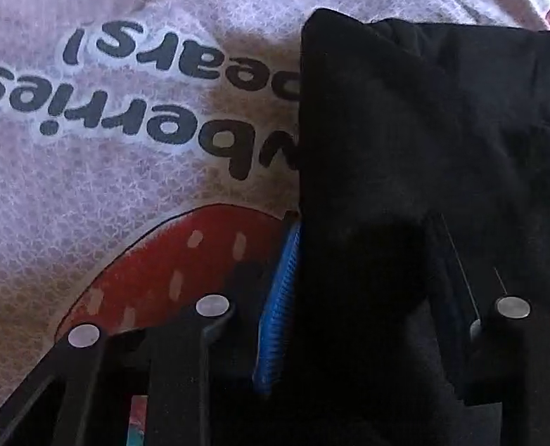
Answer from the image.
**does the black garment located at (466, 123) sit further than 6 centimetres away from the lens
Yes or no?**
yes

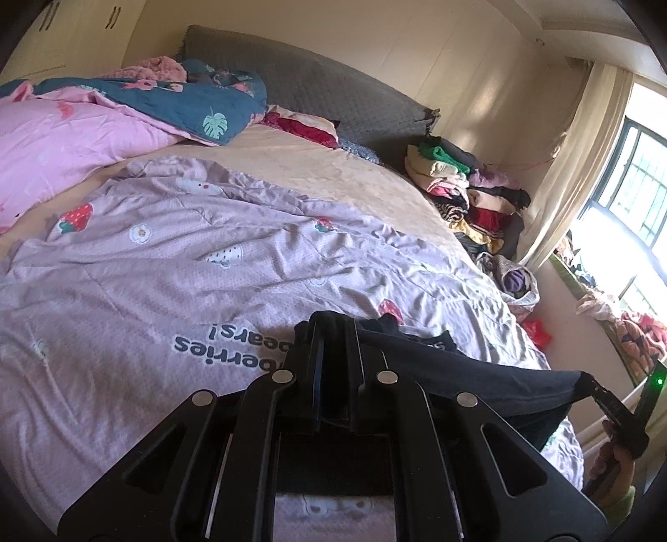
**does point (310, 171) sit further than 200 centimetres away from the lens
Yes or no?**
no

